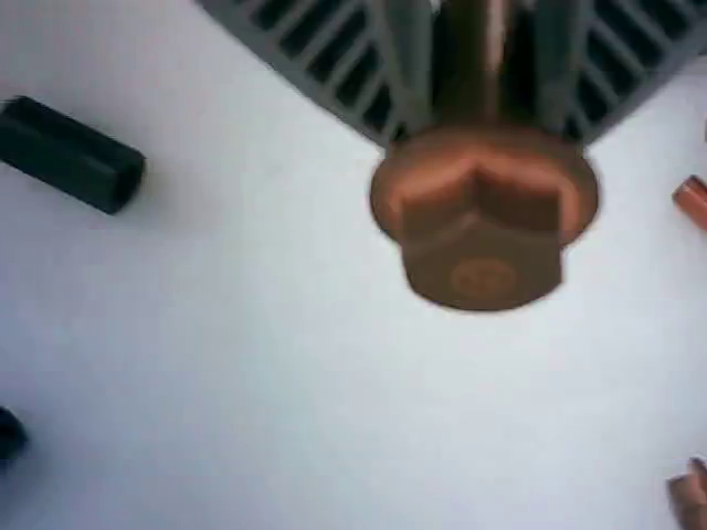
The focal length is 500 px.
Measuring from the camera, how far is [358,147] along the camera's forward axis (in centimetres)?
29.0

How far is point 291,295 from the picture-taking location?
0.946 ft

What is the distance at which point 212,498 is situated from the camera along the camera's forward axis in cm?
28.4

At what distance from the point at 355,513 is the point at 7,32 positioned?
13.29 inches

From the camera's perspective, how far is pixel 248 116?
0.288m

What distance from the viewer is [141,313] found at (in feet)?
0.937

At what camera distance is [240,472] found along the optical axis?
0.284 metres

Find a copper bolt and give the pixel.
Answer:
[483, 228]

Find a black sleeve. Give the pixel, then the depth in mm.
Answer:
[72, 154], 256 mm

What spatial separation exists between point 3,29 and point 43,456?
0.798 feet

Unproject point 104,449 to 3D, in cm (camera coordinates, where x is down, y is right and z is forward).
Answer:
(10.4, -14.1, 28.3)

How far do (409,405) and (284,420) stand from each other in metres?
0.072

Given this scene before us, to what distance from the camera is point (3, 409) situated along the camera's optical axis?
0.917 feet

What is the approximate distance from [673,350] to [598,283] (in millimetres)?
59

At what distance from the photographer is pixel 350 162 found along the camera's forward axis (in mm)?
290

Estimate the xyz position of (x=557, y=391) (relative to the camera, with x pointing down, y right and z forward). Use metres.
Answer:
(0.073, 0.118, 0.291)
